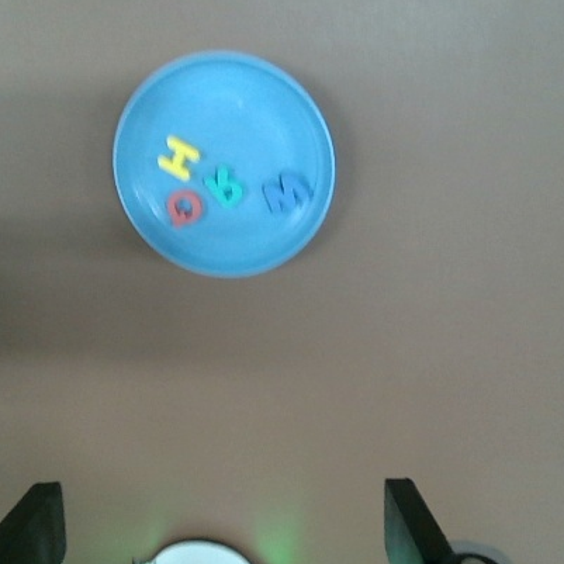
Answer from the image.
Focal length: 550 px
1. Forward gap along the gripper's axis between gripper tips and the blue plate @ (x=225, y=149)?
13.8 inches.
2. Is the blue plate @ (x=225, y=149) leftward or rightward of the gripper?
Left.
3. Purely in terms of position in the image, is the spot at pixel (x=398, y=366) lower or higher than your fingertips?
Higher.
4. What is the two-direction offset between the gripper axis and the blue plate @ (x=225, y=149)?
Left 0.7 inches; up 5.8 inches.
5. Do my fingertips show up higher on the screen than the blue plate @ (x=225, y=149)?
No.
